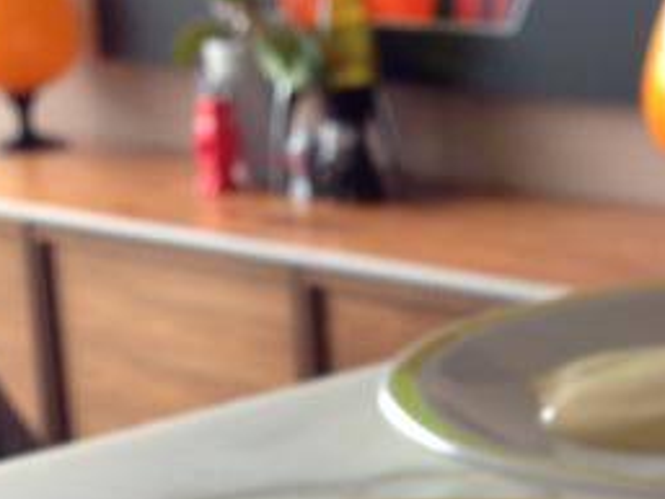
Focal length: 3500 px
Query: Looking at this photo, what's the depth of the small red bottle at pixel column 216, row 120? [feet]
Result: about 13.2 feet
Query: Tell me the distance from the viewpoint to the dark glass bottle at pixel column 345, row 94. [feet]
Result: about 12.9 feet
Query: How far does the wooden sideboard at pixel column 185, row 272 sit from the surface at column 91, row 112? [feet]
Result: about 2.4 feet
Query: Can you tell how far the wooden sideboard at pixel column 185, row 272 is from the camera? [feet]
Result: about 12.6 feet
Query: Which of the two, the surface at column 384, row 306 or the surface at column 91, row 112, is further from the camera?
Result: the surface at column 91, row 112
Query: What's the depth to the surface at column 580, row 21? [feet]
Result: about 12.4 feet
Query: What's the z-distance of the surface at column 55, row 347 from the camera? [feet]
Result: about 13.4 feet
